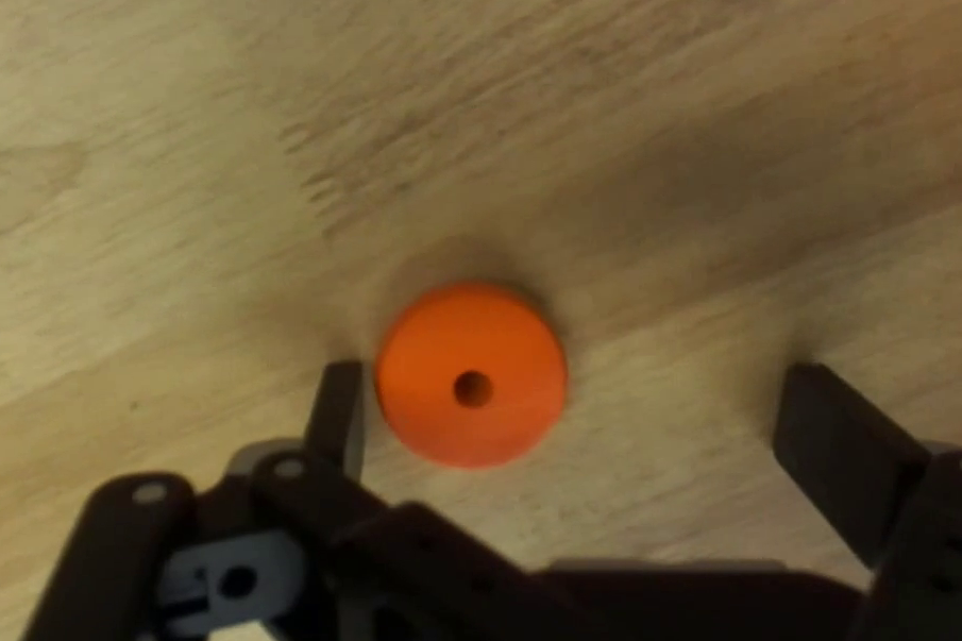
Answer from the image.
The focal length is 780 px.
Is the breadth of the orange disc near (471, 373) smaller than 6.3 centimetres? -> yes
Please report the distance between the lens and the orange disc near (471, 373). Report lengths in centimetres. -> 15.0
